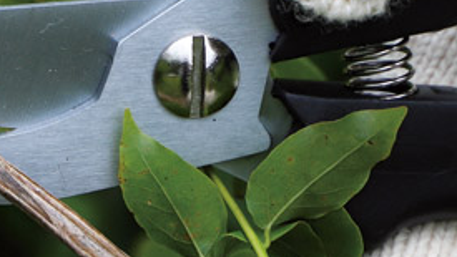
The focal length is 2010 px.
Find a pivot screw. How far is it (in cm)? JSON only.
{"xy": [196, 77], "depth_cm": 34.6}
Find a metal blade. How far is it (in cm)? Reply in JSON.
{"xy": [102, 115], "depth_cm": 34.3}
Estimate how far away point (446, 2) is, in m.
0.355
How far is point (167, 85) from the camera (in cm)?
34.5
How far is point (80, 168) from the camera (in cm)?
34.2
